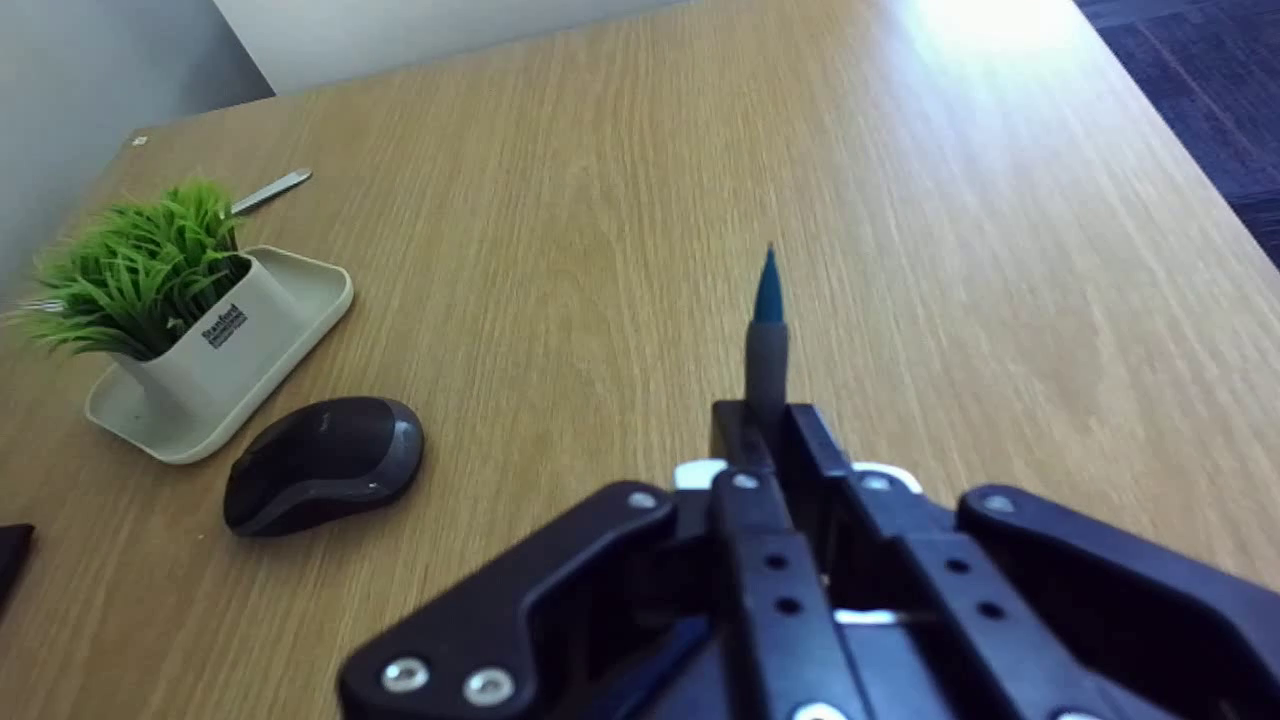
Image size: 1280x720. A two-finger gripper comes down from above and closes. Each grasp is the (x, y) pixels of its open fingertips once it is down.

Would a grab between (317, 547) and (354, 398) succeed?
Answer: Yes

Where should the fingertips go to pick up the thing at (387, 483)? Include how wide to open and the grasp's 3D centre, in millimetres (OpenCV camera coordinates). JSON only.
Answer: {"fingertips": [[347, 539], [393, 394]], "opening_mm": 75, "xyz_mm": [-121, 44, 330]}

